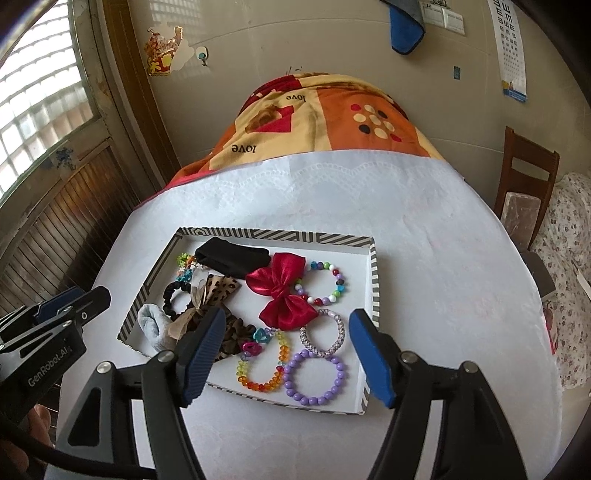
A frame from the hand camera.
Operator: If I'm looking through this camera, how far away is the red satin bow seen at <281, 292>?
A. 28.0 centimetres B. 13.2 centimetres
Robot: A.
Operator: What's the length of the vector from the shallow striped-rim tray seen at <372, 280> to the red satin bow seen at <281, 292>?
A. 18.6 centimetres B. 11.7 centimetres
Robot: B.
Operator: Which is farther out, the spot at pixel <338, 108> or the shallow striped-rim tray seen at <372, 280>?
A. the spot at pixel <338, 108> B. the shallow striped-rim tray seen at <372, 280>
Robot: A.
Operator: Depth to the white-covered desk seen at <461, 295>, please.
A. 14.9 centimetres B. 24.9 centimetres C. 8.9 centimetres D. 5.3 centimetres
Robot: B.
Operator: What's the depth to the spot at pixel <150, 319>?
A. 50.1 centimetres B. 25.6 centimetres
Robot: B.
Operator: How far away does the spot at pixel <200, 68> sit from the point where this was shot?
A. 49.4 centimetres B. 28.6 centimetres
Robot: A.
